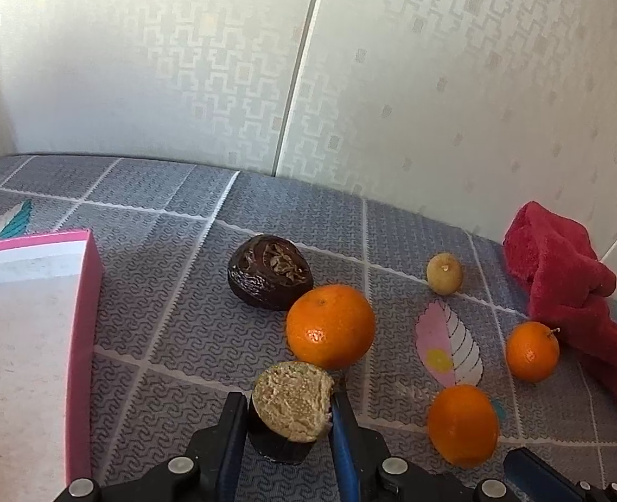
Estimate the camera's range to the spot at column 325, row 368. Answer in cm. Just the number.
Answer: 13.5
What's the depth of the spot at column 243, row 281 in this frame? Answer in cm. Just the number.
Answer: 15.7
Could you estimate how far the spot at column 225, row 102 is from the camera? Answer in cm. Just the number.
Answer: 23.5
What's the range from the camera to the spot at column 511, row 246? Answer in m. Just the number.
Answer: 0.246
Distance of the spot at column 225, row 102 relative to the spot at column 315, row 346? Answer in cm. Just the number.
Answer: 19.7
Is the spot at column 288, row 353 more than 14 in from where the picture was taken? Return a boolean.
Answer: false
